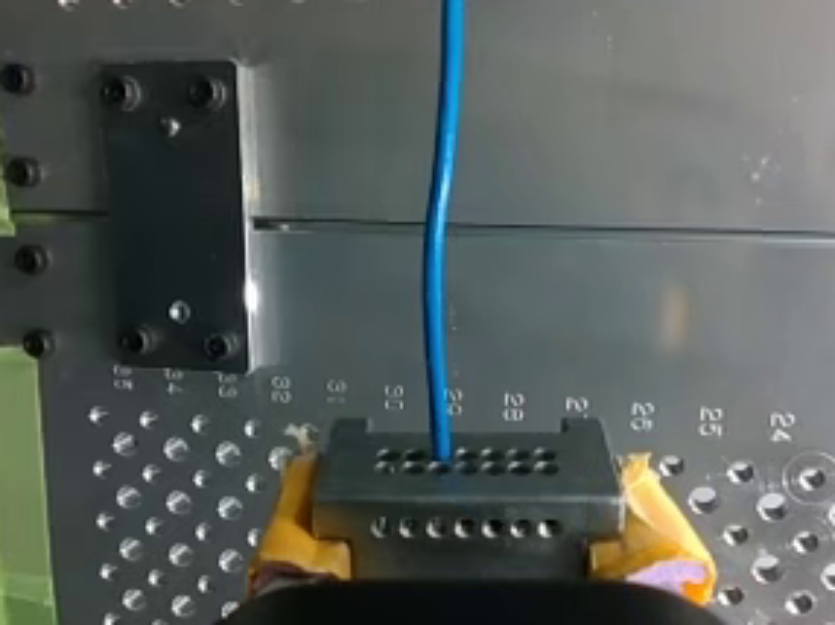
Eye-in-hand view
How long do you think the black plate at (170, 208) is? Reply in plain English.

Maybe 0.098 m.

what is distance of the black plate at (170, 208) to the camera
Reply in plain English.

The camera is 0.289 m from the black plate at (170, 208).

